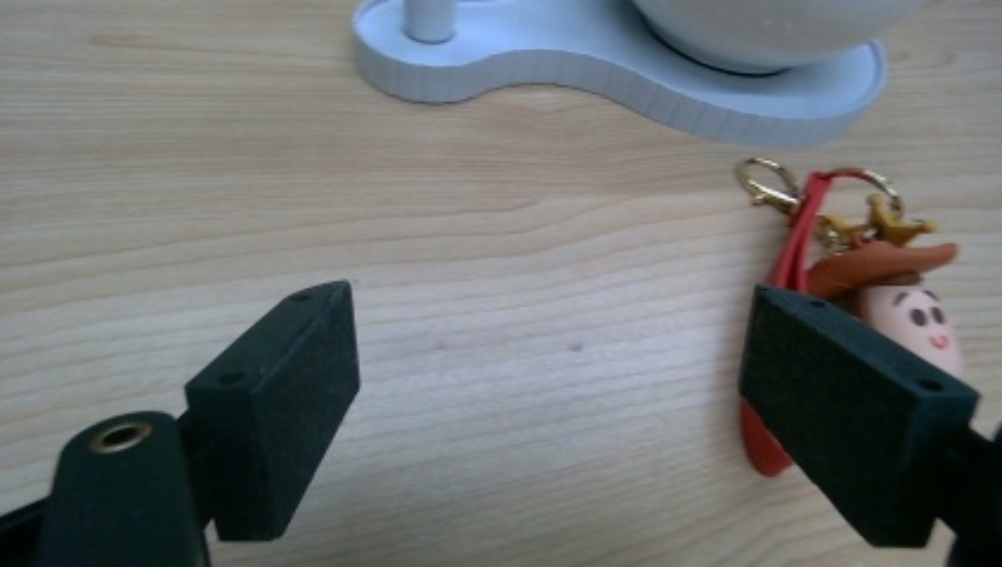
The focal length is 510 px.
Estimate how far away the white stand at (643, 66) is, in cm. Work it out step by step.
Real size: about 22.3 cm
Edges: (355, 29), (876, 97)
Apparent size = sqrt((876 - 355)^2 + (97 - 29)^2) = 525 px
Distance from the camera = focal length * real size / apparent size = 510 * 22.3 / 525 = 21.7 cm
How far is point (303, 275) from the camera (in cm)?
14.7
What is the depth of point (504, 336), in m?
0.15
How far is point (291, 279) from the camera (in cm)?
14.6
